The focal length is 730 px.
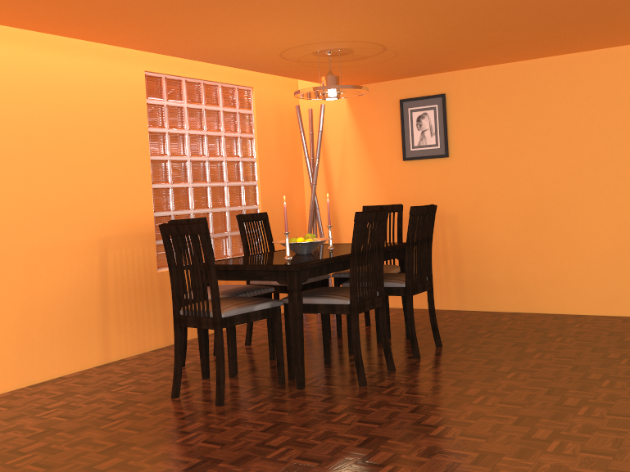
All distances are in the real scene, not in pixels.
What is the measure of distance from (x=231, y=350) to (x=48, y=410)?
0.88 m

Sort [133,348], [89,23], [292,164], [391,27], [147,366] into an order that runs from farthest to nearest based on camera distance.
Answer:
[292,164]
[133,348]
[147,366]
[391,27]
[89,23]

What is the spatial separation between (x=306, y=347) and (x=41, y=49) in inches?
86.8

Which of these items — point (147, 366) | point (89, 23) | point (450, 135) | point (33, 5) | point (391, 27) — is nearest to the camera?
point (33, 5)

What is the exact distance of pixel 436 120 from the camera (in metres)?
5.20

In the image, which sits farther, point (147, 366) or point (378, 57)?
point (378, 57)

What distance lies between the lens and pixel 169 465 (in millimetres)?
2502

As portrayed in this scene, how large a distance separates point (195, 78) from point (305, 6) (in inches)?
73.2

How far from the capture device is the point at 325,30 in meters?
3.63

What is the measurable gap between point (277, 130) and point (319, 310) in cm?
247

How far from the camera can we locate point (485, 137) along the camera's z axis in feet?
16.5

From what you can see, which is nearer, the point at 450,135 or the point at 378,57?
the point at 378,57

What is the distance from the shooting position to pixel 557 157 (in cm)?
477

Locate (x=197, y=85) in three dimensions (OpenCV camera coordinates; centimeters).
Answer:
(-79, -101, 488)

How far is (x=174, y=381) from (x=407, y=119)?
2819 mm

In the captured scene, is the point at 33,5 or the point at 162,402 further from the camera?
the point at 162,402

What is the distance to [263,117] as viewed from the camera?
5.45 meters

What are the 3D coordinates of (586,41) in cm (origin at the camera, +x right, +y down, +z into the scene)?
(162, -117, 428)

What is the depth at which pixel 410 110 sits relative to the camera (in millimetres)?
5308

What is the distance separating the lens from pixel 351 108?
5.60 meters

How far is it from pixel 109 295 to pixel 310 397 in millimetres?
1563

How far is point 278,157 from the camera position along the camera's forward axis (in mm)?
5608

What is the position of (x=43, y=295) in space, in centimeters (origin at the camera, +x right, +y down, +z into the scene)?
(-142, 31, 385)
